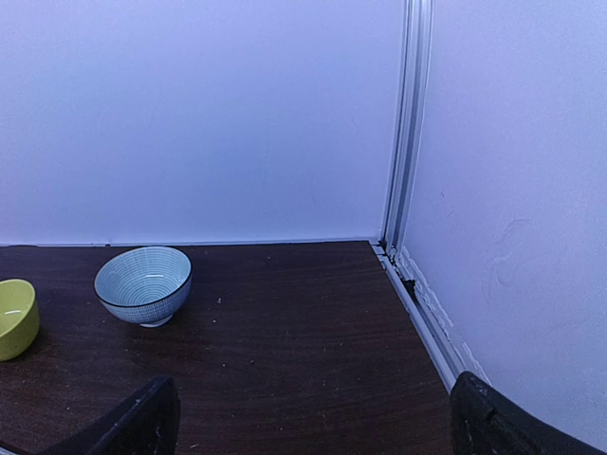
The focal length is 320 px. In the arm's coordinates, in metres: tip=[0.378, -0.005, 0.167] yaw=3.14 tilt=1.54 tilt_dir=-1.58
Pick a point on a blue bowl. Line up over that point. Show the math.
Blue bowl: pixel (143, 282)
Where the gripper would land: below the picture
Gap right in the picture: about -0.194 m
Gap up in the picture: about 0.221 m
Picture right, in the arm's axes = (cos(yaw), sin(yaw)) = (cos(3.14), sin(3.14)) = (-1.000, 0.002)
Picture up, in the arm's axes = (-sin(yaw), cos(yaw)) = (-0.002, -1.000)
Move = gap right * picture right + gap up * picture up = -0.194 * (-1.000, 0.002) + 0.221 * (-0.002, -1.000) = (0.194, -0.221) m
Goal = tip + move = (0.378, -0.005) + (0.194, -0.221) = (0.572, -0.226) m
Length of the move = sqrt(0.194^2 + (-0.221)^2) = 0.294 m
Lined up before moving (within 0.02 m)? 0.294 >= 0.02, so no
